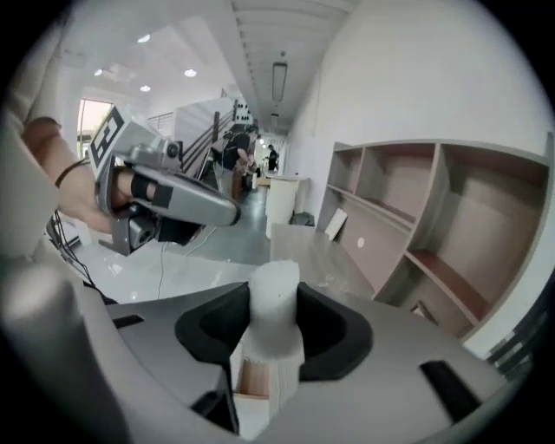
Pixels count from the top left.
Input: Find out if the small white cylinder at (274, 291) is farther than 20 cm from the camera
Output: no
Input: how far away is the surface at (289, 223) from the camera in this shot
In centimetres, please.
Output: Estimated at 152.0 cm.
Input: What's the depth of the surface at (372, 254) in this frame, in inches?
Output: Roughly 20.3 in from the viewpoint.
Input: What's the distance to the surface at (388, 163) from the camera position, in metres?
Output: Looks like 0.438 m.
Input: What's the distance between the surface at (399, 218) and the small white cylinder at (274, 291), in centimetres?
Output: 40.5 cm
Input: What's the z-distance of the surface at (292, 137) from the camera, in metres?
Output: I'd estimate 3.528 m.
